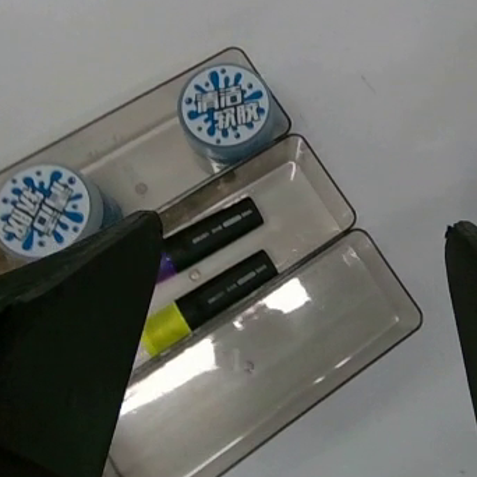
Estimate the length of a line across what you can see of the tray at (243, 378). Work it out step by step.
True size ≈ 23.6 cm
Opposite edges: (118, 470), (390, 268)
Apparent size = √((390 − 118)² + (470 − 268)²) = 339 px
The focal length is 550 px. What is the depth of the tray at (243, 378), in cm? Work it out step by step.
Distance from the camera = focal length × true size / apparent size = 550 × 23.6 / 339 = 38.3 cm
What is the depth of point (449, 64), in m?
0.478
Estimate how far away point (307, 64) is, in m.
0.464
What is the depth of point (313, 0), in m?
0.482
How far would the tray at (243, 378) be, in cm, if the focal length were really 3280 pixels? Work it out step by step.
Distance from the camera = focal length × true size / apparent size = 3280 × 23.6 / 339 = 228.3 cm
